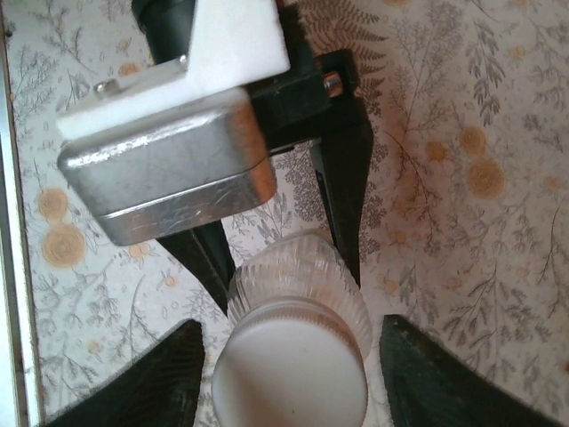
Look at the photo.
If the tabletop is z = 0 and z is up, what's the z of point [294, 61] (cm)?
25.5
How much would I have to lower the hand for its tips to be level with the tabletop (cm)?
22.6
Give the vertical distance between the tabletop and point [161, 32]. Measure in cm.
20.1
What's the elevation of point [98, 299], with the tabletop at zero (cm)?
0.0
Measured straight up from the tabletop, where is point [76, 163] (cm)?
25.7
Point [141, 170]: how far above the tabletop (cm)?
25.6
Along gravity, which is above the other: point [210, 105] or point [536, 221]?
point [210, 105]
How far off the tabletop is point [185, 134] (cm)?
25.9
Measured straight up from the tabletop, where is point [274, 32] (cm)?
26.1
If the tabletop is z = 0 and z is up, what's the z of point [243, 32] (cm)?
26.1
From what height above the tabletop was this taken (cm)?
32.4
